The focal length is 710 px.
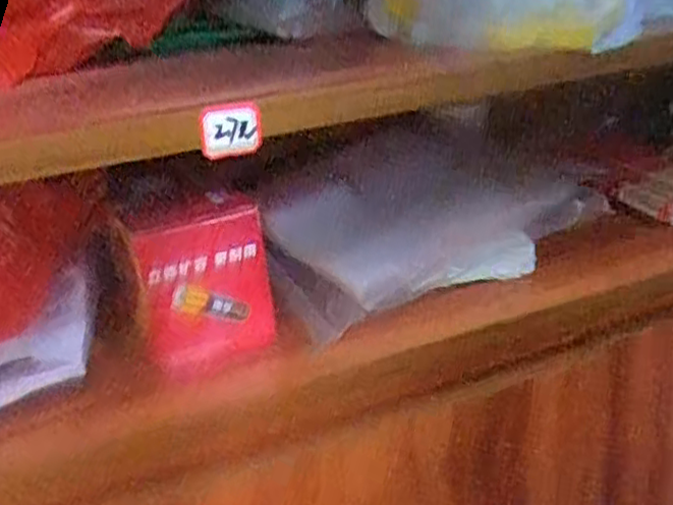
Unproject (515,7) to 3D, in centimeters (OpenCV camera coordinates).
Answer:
(10.5, -14.3, 41.7)

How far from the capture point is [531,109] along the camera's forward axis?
0.511m

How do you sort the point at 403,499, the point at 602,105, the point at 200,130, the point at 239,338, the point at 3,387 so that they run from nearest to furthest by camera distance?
1. the point at 200,130
2. the point at 3,387
3. the point at 239,338
4. the point at 403,499
5. the point at 602,105

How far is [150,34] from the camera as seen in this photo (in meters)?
0.463

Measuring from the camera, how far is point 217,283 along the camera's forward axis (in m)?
0.407

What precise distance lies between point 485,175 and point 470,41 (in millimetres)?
99

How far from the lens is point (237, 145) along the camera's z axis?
338 mm

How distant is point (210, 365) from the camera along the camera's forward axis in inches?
16.26

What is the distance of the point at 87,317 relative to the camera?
0.407m

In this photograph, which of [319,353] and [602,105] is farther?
[602,105]

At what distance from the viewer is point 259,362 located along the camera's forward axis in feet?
1.382

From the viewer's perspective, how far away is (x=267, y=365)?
42.2cm

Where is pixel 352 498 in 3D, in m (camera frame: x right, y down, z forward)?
(0.010, 0.152, 0.442)

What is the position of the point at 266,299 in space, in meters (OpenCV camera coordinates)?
(-0.041, 0.028, 0.418)

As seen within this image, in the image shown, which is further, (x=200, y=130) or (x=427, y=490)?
(x=427, y=490)

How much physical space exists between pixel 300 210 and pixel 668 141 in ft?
1.113

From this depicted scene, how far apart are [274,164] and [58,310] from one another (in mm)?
215

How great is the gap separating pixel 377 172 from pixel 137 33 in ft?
0.633

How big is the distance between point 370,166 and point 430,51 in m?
0.098

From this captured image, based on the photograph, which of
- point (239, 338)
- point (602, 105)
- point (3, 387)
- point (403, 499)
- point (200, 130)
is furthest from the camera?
point (602, 105)

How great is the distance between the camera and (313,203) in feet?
1.908

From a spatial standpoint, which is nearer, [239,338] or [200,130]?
[200,130]

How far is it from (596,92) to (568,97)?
18mm
